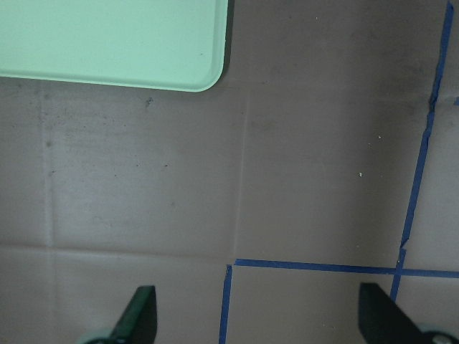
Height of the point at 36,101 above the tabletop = 0.0 cm
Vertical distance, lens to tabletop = 42.0 cm
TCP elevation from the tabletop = 27.8 cm
